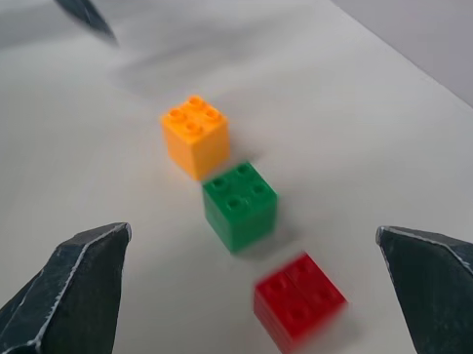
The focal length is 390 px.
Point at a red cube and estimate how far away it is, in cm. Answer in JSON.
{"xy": [295, 298], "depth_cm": 17.7}
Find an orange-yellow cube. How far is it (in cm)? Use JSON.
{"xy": [194, 126], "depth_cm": 23.1}
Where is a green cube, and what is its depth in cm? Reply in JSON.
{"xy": [240, 201], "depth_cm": 20.4}
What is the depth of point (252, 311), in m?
0.197
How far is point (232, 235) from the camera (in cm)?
20.6
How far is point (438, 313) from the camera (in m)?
0.077
